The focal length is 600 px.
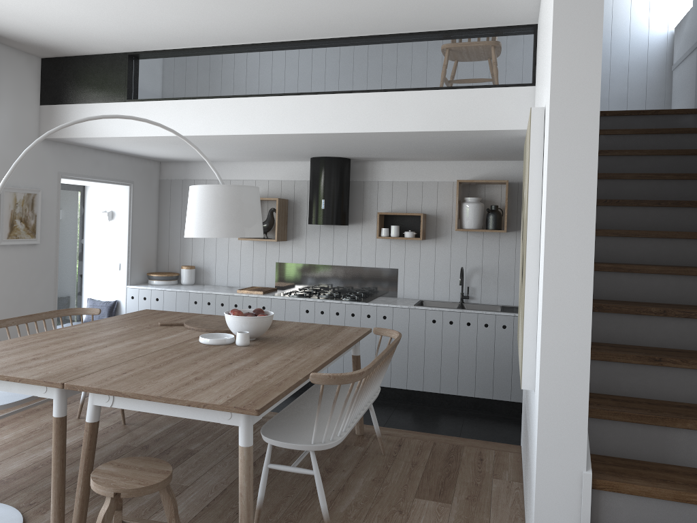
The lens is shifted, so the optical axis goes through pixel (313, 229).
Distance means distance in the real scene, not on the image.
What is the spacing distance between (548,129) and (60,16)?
3350mm

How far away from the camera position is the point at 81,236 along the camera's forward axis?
6653mm

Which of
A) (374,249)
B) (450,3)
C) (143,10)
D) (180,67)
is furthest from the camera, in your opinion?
(374,249)

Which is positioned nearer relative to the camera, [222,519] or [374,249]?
[222,519]

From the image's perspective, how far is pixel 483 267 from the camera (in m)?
5.89

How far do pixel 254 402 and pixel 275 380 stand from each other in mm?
363

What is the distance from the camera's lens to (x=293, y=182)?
651 centimetres

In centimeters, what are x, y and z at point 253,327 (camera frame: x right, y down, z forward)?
(-36, 59, 364)

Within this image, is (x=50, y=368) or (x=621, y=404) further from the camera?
(x=50, y=368)

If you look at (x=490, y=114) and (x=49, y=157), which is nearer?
(x=490, y=114)

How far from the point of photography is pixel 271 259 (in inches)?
259

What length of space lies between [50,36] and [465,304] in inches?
170

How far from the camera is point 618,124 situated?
4.72 metres

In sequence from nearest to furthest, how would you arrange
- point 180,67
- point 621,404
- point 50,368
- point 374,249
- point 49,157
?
point 621,404 → point 50,368 → point 180,67 → point 49,157 → point 374,249

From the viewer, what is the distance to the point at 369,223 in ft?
20.5

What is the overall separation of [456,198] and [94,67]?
3.43 meters

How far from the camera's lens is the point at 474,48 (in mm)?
4159

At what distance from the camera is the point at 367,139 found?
466 centimetres

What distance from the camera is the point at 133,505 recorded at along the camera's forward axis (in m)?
3.11

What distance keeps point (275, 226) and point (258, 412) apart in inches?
169

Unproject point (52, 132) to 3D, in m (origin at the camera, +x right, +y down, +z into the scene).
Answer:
(-1.29, -0.47, 2.95)

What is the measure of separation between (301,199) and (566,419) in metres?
4.48

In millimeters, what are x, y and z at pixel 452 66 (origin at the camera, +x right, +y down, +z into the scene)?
(966, -1139, 4208)
